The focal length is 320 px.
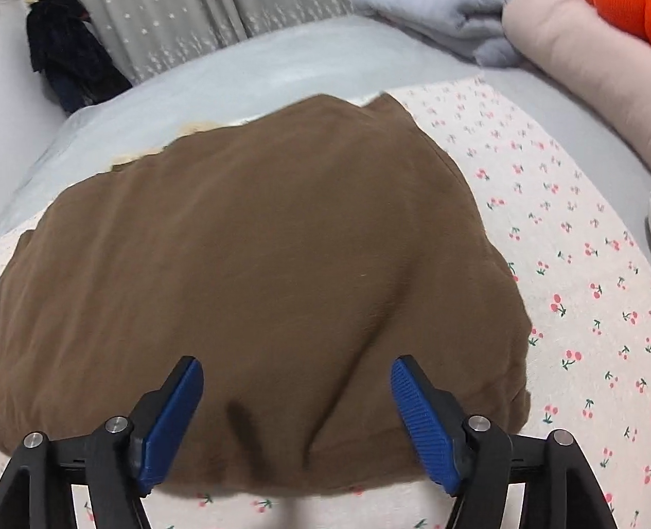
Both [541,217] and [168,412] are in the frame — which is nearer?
[168,412]

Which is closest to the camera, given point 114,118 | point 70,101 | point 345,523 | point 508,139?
point 345,523

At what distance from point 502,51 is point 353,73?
32.1cm

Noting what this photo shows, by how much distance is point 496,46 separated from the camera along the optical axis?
0.46 m

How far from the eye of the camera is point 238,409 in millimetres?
141

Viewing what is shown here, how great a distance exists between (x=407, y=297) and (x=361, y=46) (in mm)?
750

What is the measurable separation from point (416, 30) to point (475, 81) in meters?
0.34

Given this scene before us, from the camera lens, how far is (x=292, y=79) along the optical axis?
57.3 centimetres

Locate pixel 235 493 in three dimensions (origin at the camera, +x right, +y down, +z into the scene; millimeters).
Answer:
(-50, 135, 146)

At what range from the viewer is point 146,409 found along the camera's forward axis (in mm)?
74

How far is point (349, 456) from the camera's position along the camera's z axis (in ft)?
0.43

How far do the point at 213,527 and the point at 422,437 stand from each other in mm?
150

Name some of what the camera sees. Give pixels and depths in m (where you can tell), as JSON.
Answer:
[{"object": "white cherry-print sheet", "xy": [579, 276]}, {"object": "orange pumpkin plush", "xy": [639, 3]}, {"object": "pink cushion", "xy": [593, 69]}, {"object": "pale grey bed", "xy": [244, 66], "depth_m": 0.735}, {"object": "folded grey blanket", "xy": [440, 3]}, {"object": "brown garment", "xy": [254, 276]}]

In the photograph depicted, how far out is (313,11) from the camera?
164.0 cm

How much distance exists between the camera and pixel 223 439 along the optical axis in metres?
0.14

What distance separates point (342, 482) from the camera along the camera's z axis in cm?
13.2

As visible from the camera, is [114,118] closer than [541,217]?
No

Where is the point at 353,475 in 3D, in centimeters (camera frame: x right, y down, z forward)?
(1.6, 10.3, 13.1)
